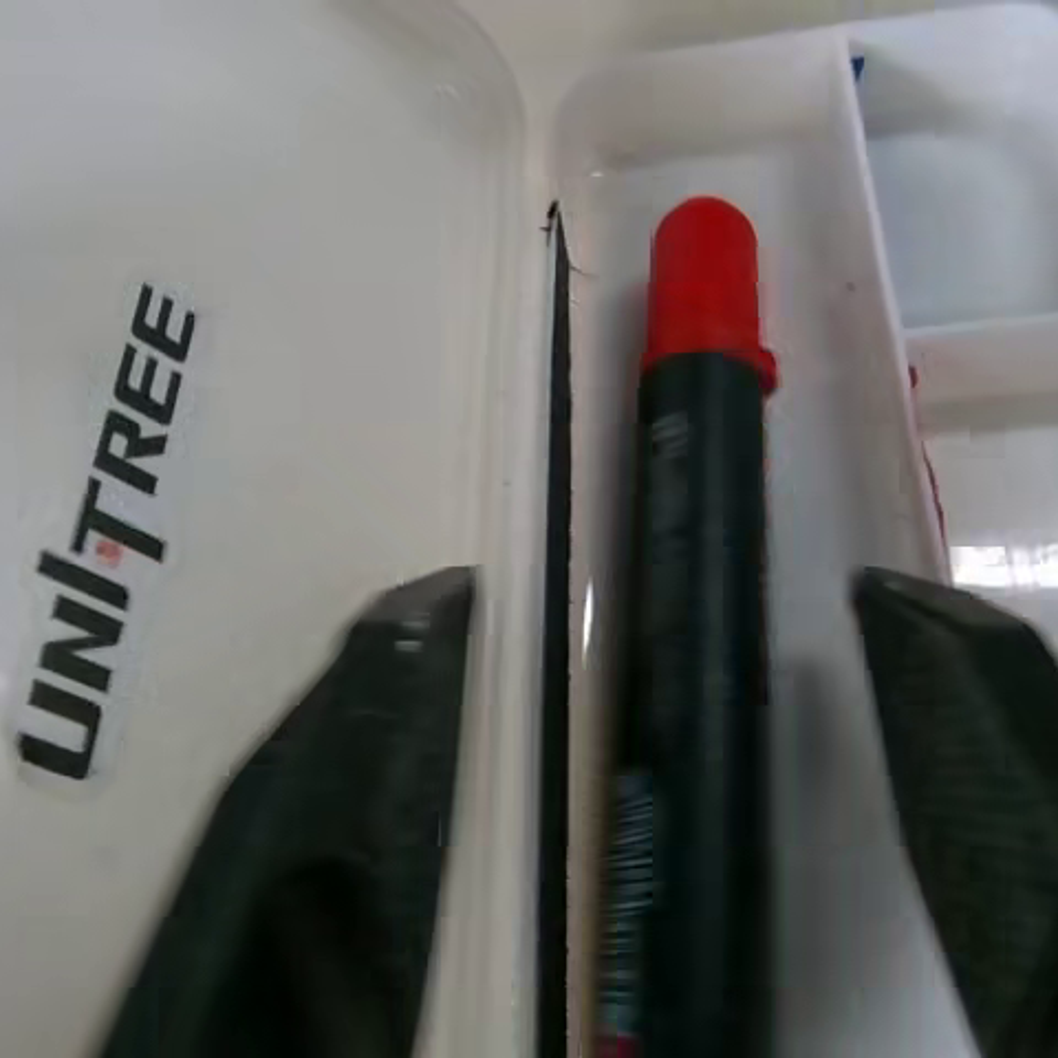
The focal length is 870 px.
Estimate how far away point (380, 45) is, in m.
0.130
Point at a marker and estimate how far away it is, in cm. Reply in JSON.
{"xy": [697, 552], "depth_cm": 10.1}
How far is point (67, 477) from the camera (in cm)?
8.0
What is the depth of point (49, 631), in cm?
7.5
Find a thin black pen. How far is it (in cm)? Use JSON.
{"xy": [554, 552], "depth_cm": 11.7}
